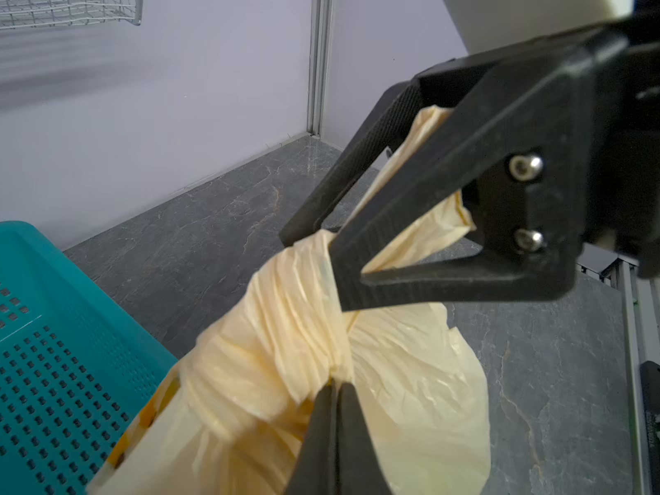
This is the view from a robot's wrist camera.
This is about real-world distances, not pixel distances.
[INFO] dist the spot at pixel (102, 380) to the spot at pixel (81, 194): 270 mm
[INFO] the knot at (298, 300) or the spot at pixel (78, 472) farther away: The spot at pixel (78, 472)
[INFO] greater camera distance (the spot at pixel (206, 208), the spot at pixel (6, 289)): The spot at pixel (206, 208)
